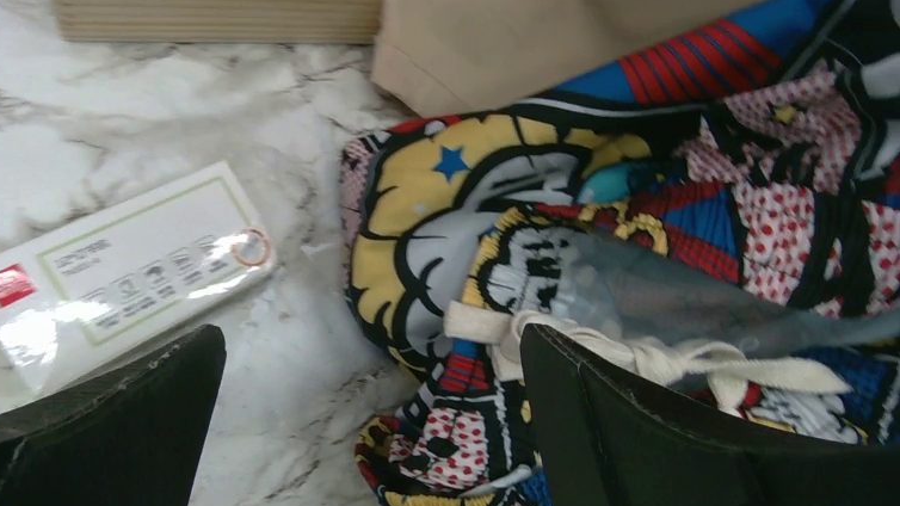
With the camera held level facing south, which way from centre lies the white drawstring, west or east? West
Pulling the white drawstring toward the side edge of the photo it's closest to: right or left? Right
